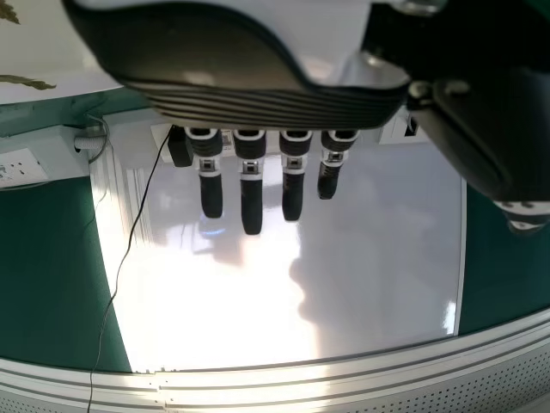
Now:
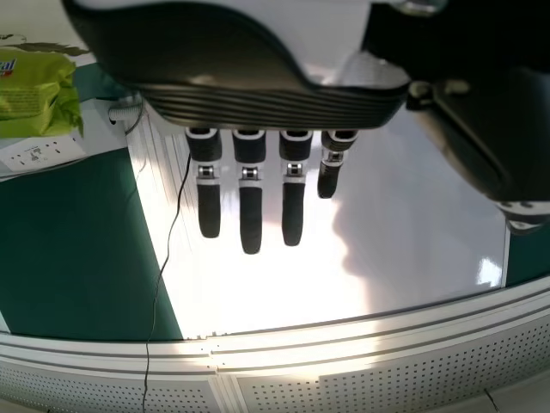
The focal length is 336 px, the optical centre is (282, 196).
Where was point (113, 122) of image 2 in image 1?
[77, 150]
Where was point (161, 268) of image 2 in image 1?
[110, 299]
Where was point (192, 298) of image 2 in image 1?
[142, 331]
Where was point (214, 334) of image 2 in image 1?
[163, 369]
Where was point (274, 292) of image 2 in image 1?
[223, 332]
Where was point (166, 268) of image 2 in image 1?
[118, 300]
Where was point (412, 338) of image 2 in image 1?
[362, 384]
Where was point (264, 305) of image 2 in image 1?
[213, 344]
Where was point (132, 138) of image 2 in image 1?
[95, 168]
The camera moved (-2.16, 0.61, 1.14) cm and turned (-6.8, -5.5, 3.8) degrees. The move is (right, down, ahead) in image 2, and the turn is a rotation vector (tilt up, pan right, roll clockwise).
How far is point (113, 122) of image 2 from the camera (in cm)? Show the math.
Match in image 1: (77, 150)
Lens distortion: too large to triangulate
Estimated depth ≈ 51.6 cm
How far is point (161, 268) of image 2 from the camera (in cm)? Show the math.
Match in image 1: (110, 299)
Lens distortion: too large to triangulate
Estimated depth ≈ 60.5 cm
